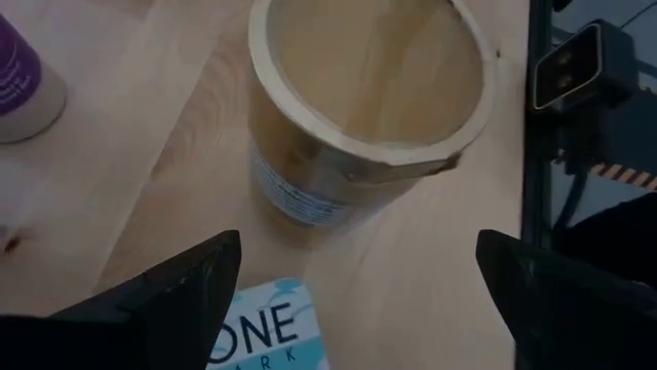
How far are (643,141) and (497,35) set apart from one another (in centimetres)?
12.2

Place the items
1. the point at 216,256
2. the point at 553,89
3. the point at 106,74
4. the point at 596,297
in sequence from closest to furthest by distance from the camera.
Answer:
the point at 596,297 → the point at 216,256 → the point at 106,74 → the point at 553,89

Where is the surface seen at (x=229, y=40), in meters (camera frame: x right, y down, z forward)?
(-0.062, -0.090, 0.201)

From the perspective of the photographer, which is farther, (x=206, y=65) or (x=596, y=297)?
(x=206, y=65)

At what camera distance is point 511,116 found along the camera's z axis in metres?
0.229

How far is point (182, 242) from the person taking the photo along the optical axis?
0.528ft

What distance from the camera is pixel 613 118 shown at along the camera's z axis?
0.187 m

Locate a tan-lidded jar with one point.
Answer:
[364, 93]

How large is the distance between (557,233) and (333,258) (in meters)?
0.143

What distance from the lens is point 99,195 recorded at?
15.9cm

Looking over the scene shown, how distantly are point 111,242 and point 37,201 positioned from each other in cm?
3.8

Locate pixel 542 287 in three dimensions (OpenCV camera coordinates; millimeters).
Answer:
(51, 24, 79)

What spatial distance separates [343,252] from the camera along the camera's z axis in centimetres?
17.5

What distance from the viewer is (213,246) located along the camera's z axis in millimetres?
91

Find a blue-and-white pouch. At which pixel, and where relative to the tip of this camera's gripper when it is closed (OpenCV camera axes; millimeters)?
(272, 329), offset (-35, 42, 33)

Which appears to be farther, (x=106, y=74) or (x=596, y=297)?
(x=106, y=74)

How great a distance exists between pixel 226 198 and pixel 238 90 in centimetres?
6.5

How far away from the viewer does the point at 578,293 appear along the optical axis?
0.225ft

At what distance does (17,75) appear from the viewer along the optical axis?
0.435ft
